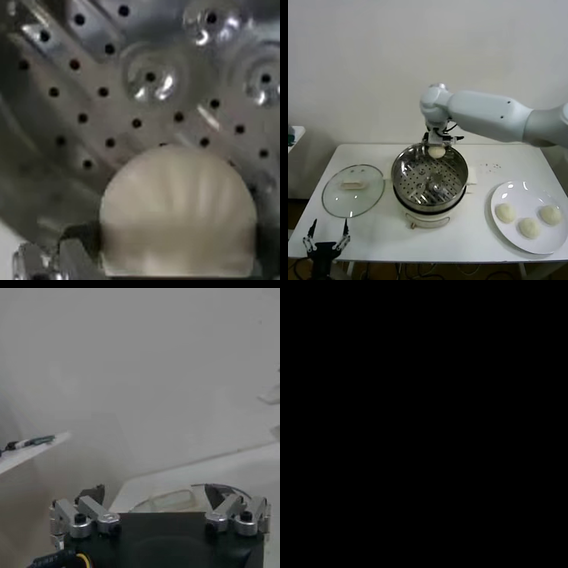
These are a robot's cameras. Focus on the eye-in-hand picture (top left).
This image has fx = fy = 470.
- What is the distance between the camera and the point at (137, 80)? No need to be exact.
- around 291 millimetres
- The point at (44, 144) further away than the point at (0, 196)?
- yes
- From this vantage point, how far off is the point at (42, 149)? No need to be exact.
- around 313 millimetres
